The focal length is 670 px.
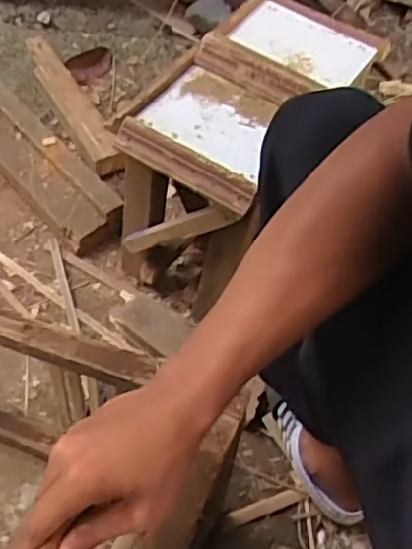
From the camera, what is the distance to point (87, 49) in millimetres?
1319

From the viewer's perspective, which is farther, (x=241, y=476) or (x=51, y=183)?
(x=51, y=183)

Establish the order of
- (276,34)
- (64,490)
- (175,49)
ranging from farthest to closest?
1. (175,49)
2. (276,34)
3. (64,490)

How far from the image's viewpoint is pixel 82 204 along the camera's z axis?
1.02 metres

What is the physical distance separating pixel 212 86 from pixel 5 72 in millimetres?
577

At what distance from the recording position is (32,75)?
1.23 meters

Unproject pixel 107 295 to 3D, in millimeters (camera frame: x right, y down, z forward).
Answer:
(-147, 31, 989)

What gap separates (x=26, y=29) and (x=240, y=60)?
2.187 feet

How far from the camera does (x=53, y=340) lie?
2.044 feet

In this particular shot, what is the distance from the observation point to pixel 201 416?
17.25 inches

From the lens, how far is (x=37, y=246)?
1.03 m

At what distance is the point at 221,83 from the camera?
84.5cm

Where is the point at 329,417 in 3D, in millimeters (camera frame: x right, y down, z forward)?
(93, 108, 506)

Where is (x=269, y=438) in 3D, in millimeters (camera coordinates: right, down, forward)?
(85, 219, 891)

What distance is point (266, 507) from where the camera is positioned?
838 millimetres

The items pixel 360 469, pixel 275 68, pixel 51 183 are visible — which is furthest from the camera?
pixel 51 183

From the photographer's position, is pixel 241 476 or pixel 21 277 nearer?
pixel 241 476

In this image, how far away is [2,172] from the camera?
1082mm

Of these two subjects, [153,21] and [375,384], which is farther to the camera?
[153,21]

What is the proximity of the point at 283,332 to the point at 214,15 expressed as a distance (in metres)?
1.17

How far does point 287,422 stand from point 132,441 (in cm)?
43.7

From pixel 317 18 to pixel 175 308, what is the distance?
18.80 inches

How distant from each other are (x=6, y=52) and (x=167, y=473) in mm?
1093
